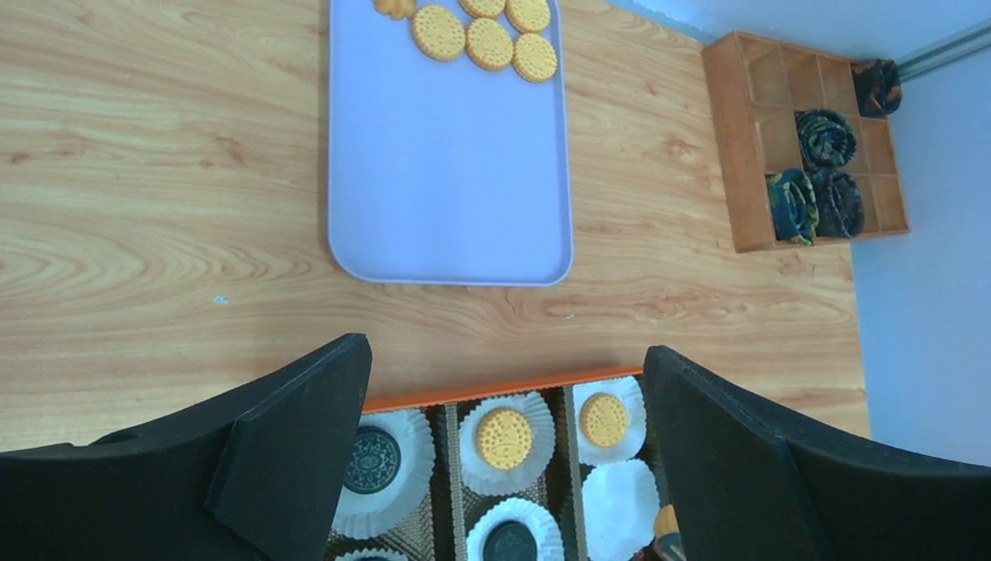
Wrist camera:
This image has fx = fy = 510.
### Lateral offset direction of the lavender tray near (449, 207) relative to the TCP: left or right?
Left.

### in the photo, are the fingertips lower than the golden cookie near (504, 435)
No.

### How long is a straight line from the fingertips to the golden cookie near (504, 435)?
28.2 centimetres.

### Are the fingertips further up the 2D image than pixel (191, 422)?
Yes.

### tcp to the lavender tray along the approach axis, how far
24.3 centimetres.

